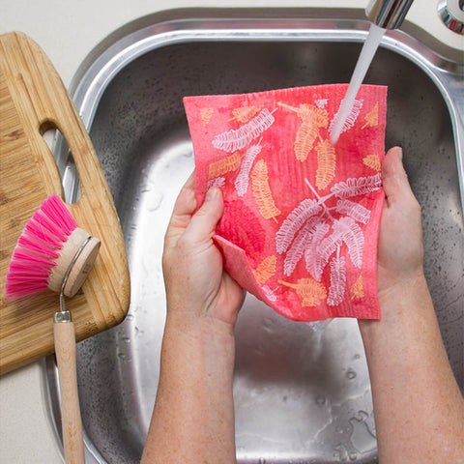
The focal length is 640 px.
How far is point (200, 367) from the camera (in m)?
0.50
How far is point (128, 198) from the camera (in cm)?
63.3
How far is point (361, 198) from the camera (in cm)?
50.9
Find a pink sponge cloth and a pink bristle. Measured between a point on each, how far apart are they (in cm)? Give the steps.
Pink sponge cloth: pixel (296, 194), depth ≈ 50.2 cm
Pink bristle: pixel (39, 248), depth ≈ 46.6 cm
Difference in the image plane ≈ 19.6 cm
Depth difference = 50.2 - 46.6 = 3.6 cm
Distance = sqrt(difference in the image plane^2 + depth difference^2) = sqrt(19.6^2 + 3.6^2) = 19.9 cm
